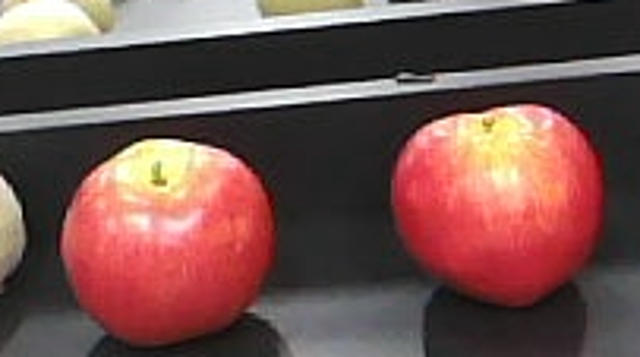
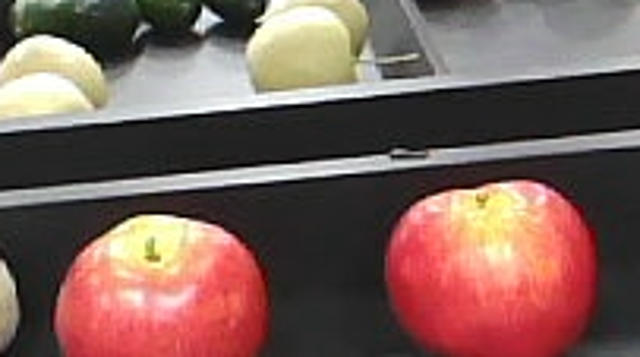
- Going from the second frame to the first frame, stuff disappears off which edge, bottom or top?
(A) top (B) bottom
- A
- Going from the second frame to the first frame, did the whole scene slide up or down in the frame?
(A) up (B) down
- A
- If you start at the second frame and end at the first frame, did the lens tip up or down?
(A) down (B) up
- A
